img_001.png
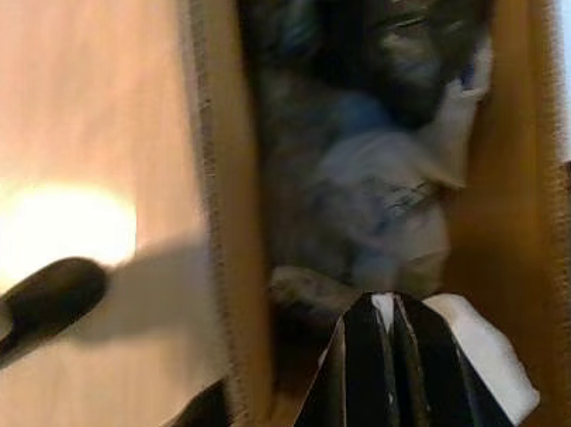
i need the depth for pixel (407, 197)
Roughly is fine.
19 inches
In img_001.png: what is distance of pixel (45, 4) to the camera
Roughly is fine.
27 inches
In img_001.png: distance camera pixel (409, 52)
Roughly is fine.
16 inches
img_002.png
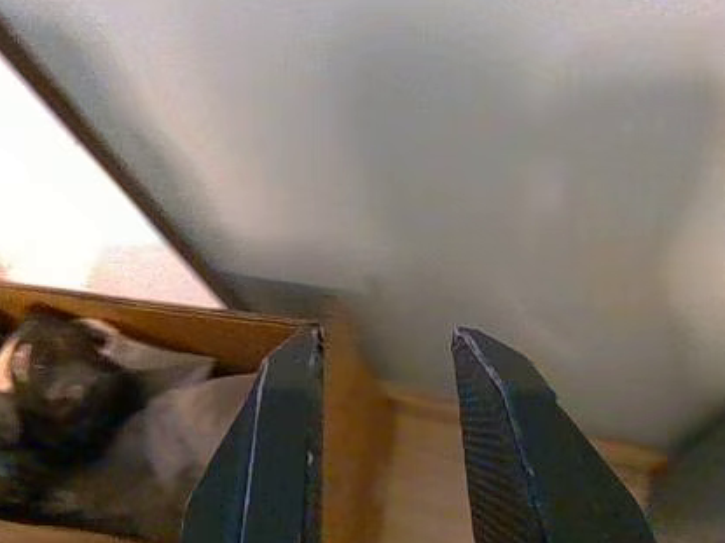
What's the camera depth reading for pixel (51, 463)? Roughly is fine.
22 inches
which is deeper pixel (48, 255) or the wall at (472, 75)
pixel (48, 255)
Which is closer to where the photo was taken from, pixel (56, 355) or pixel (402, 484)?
pixel (56, 355)
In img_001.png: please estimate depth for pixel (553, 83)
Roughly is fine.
12 inches
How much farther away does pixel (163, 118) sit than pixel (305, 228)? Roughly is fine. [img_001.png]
8 inches
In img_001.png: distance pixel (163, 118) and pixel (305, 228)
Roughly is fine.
11 inches
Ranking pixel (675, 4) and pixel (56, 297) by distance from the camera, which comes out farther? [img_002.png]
pixel (56, 297)
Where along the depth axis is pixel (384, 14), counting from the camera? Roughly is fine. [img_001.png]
15 inches
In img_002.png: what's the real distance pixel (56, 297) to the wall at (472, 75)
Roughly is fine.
16 inches
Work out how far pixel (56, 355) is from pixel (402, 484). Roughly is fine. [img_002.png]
16 inches
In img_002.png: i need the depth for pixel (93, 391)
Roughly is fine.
23 inches
